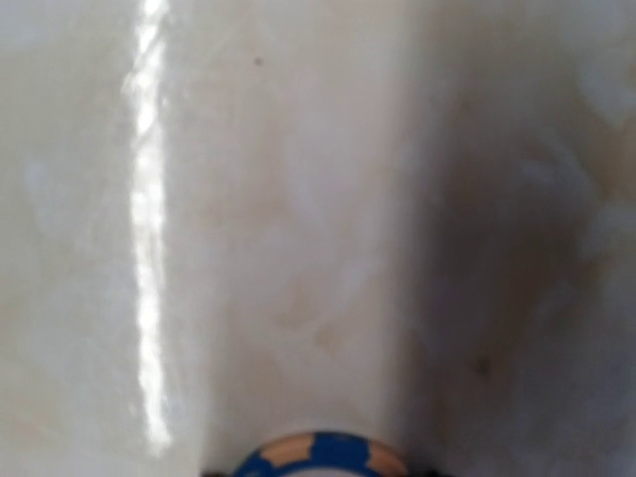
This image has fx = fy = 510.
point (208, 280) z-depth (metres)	0.084
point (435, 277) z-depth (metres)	0.084
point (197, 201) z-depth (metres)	0.081
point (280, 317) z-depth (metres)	0.086
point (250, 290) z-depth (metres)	0.085
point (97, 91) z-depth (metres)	0.077
